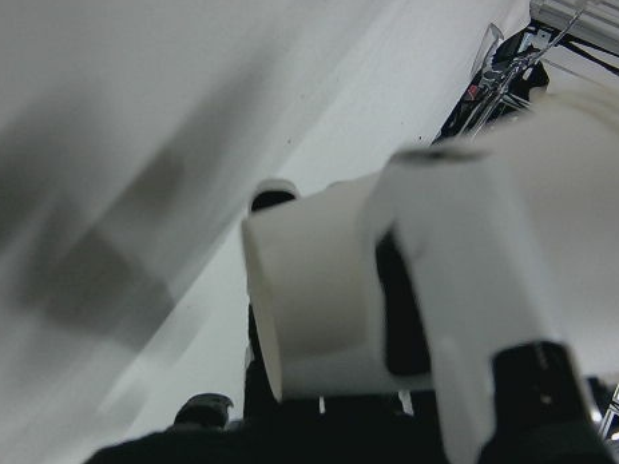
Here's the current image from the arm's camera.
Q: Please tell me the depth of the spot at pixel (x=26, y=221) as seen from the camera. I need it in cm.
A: ~13 cm
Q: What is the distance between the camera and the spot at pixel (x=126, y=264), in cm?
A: ~18 cm
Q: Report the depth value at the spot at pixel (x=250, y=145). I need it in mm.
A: ~224 mm
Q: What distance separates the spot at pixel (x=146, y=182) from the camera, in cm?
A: ~17 cm
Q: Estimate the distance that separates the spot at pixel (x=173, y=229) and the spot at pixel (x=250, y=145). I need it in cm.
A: ~5 cm
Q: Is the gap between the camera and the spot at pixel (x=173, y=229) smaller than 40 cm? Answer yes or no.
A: Yes
